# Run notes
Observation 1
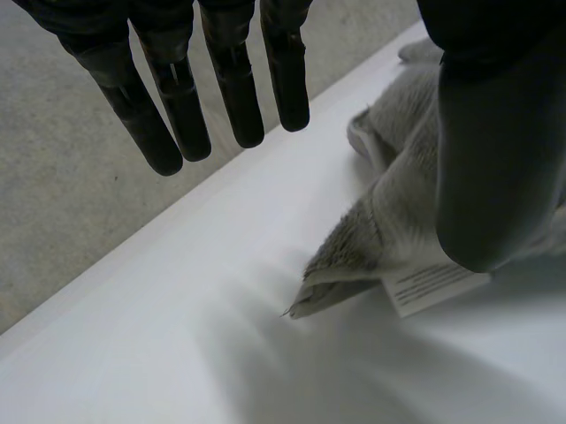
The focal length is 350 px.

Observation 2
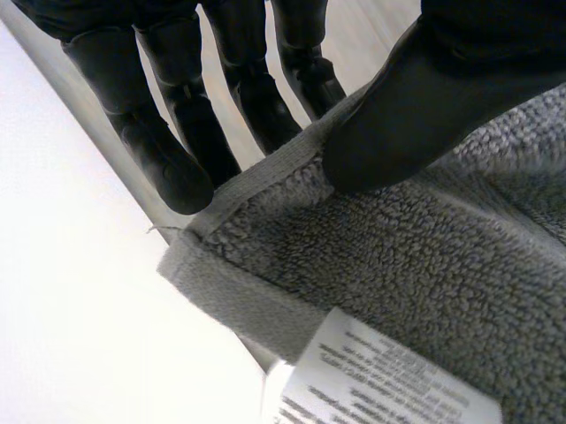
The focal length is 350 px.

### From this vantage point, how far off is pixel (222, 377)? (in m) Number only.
0.651

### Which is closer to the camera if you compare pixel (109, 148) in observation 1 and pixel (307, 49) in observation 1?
pixel (109, 148) in observation 1

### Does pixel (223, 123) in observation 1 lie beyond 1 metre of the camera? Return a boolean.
false

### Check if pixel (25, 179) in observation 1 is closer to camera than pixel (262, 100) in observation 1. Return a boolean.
true

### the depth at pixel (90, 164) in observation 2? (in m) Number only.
0.673

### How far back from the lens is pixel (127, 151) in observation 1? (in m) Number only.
0.631

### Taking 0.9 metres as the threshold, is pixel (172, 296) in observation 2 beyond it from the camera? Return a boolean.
false

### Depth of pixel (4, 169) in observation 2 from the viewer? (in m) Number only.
0.577

